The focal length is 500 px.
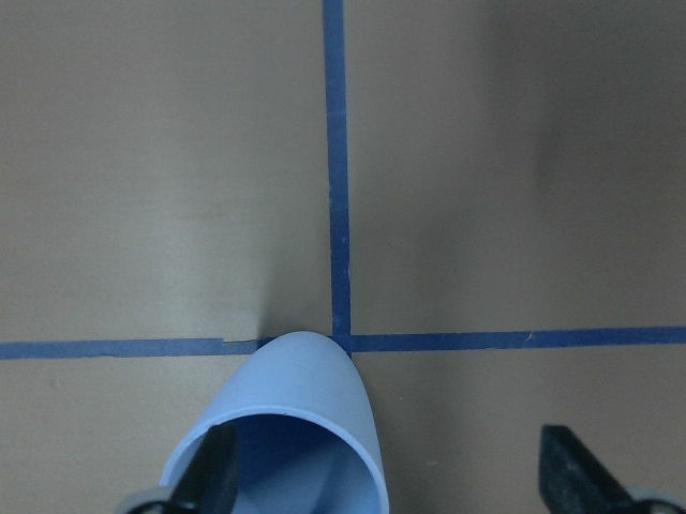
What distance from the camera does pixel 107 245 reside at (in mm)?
258

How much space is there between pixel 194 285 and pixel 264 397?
0.111m

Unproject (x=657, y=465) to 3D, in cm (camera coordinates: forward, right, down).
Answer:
(28.1, 17.7, 11.8)

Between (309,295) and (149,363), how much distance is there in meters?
0.096

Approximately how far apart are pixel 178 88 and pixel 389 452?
224 millimetres

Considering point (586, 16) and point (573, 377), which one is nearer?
point (586, 16)

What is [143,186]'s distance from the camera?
0.827ft

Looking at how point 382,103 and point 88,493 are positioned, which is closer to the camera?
point 382,103

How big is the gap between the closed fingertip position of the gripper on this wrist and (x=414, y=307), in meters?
0.111

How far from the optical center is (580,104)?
0.242 meters

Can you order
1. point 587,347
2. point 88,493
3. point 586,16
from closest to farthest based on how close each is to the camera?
point 586,16
point 587,347
point 88,493

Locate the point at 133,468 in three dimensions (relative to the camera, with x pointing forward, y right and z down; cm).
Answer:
(28.5, -12.2, 12.0)

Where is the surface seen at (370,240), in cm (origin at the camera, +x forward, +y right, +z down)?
(25.7, 1.3, -1.0)

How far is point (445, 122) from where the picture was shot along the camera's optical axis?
0.245 m

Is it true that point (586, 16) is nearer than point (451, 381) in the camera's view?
Yes

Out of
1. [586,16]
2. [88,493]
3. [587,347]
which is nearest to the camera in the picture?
[586,16]

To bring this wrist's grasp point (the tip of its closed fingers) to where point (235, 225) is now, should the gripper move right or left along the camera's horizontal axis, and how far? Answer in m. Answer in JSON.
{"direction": "left", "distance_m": 0.069}

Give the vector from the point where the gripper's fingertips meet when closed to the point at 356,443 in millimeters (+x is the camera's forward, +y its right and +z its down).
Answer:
(2, -9, 3)

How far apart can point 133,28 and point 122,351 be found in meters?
0.165

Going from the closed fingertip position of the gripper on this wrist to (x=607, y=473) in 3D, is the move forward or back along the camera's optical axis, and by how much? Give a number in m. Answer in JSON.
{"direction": "back", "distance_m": 0.044}

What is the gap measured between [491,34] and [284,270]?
15.4 cm

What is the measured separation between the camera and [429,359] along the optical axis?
270mm

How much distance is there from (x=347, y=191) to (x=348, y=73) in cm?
5.7

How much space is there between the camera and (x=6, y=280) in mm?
263

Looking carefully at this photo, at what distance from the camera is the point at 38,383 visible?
10.80 inches

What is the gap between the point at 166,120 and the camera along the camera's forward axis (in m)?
0.245

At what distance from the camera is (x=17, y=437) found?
0.281 m
